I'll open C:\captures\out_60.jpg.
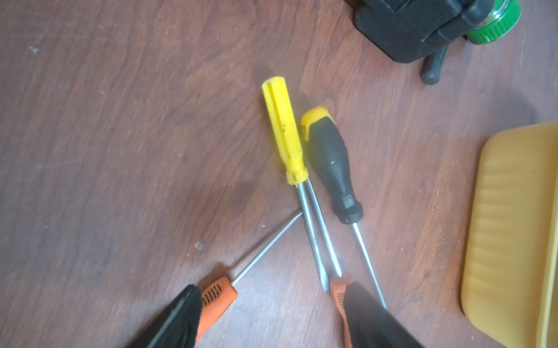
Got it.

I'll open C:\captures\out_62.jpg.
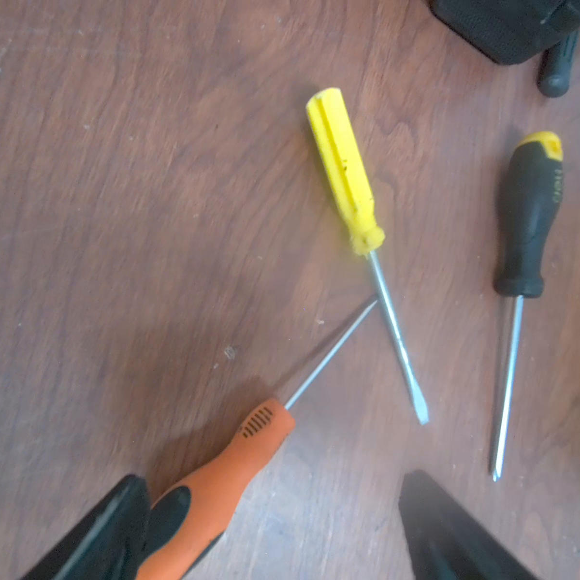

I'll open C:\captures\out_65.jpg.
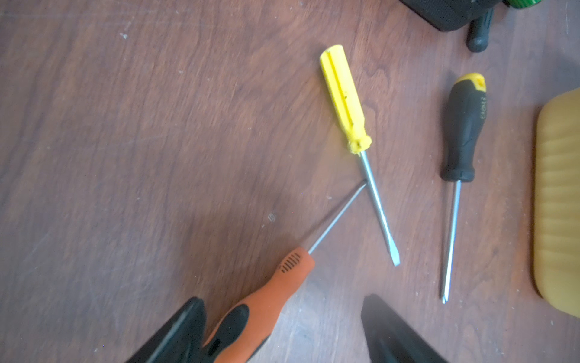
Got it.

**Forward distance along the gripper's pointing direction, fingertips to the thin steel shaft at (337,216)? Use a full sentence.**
The forward offset of the thin steel shaft at (337,216) from the gripper's fingertips along the gripper's pointing direction is 6.2 cm.

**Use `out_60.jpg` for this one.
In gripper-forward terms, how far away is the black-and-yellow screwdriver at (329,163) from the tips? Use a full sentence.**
Depth-wise, along the approach, the black-and-yellow screwdriver at (329,163) lies in front of the fingers by 6.7 cm.

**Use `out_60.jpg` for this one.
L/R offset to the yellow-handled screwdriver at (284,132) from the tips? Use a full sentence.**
With respect to the gripper tips, the lateral displacement of the yellow-handled screwdriver at (284,132) is 0.6 cm to the right.

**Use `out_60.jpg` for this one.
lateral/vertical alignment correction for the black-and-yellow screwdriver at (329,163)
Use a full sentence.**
Centering the claw on the black-and-yellow screwdriver at (329,163) means moving it 3.9 cm to the right and 3.3 cm up.

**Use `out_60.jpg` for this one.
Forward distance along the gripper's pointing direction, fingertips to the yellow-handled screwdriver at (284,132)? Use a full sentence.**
The yellow-handled screwdriver at (284,132) lies ahead of the gripper tips, along the gripper axis, by 6.9 cm.

